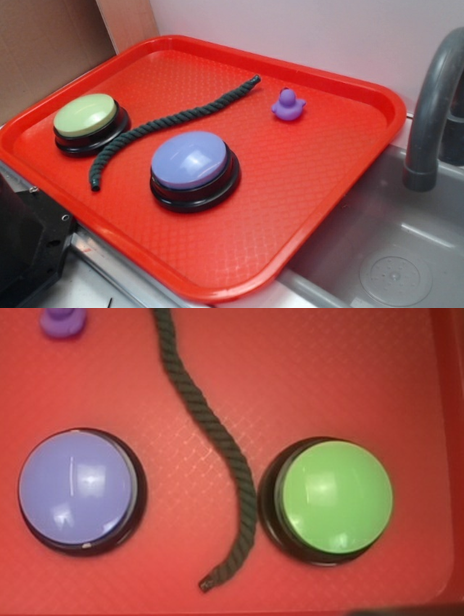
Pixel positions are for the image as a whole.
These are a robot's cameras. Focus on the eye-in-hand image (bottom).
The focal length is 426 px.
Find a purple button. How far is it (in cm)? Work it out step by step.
Location: (80, 489)
Opposite edges: (78, 430), (78, 551)
Size in pixels = 551 − 430 = 121 px
Actual size ≈ 8.1 cm
Distance = focal length × actual size / size in pixels = 426 × 8.1 / 121 = 28.5 cm
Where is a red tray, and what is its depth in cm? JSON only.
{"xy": [406, 339], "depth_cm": 31.7}
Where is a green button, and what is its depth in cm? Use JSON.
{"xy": [331, 497], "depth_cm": 28.0}
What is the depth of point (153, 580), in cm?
30.6
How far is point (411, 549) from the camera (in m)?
0.307
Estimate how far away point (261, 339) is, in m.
0.313
